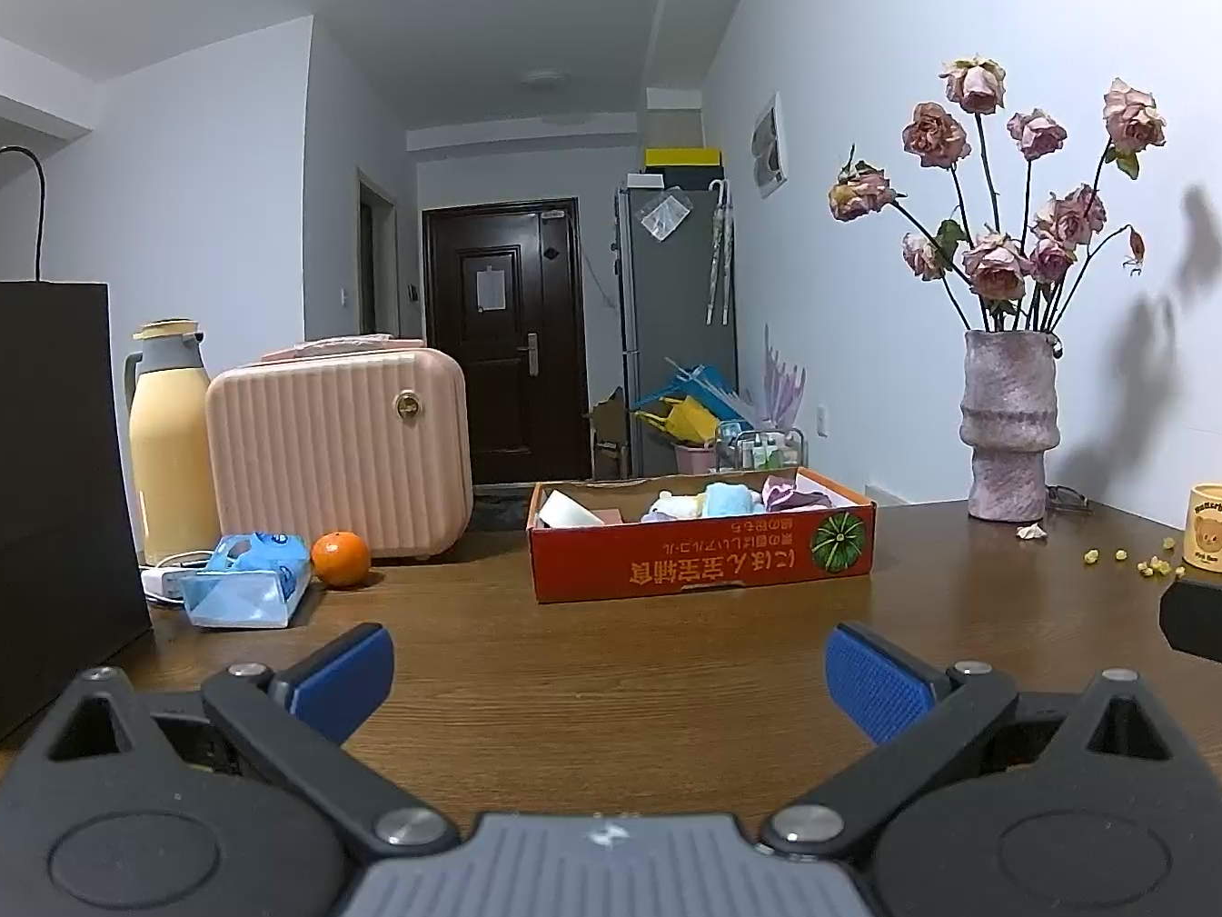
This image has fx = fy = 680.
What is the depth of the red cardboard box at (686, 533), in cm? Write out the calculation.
True size ≈ 32.4 cm
Edge pixels: (530, 543), (874, 523)
Size in the image = √((874 − 530)² + (543 − 523)²) = 345 px
Depth = focal length × true size ÷ size in the image = 680 × 32.4 ÷ 345 = 63.9 cm
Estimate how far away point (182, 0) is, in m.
2.04
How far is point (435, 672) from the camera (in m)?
0.47
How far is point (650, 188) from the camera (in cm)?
318.2
